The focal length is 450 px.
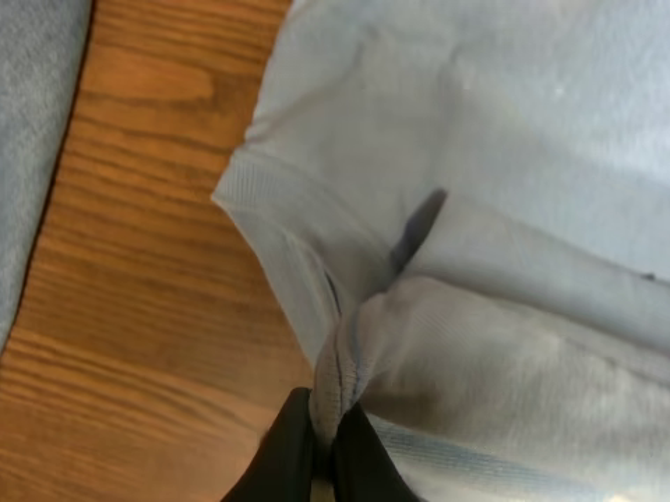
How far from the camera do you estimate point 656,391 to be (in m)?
0.16

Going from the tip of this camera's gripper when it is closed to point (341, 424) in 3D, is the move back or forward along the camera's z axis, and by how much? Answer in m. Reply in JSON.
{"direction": "back", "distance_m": 0.019}

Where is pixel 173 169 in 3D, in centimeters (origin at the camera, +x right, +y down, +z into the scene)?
(-6.0, -3.1, 16.8)

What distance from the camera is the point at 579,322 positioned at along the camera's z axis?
16.1cm

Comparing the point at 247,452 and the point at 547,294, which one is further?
the point at 247,452

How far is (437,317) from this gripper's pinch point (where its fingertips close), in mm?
69

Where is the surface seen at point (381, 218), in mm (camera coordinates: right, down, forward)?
(16, -11, 157)

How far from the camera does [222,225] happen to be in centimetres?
17.1

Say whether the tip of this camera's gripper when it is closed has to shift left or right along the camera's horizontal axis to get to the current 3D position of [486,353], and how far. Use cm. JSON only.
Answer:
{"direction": "right", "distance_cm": 5.5}

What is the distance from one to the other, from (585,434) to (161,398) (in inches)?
6.56

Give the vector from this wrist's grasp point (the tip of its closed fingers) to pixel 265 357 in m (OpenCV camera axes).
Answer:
(-0.025, 0.009, 0.087)

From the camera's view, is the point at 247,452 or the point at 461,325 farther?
the point at 247,452

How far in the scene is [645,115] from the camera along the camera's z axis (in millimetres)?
140

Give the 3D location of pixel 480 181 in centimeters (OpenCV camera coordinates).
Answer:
(4.8, -2.3, 15.1)

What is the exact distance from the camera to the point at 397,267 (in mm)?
158

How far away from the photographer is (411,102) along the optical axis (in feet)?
0.49

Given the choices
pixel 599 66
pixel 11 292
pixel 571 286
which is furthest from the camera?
pixel 11 292

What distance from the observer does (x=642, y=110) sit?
139 mm

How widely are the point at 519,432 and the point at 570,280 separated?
0.06 metres

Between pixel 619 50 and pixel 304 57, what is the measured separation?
0.313ft

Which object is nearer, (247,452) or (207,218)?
(207,218)

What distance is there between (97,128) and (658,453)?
0.781 ft

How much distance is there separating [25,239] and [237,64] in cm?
10.8

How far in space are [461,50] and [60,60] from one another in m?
0.14

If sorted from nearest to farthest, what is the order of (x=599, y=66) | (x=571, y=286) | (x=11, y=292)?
(x=599, y=66) < (x=571, y=286) < (x=11, y=292)

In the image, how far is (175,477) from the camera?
201 mm

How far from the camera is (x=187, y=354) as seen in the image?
0.19m
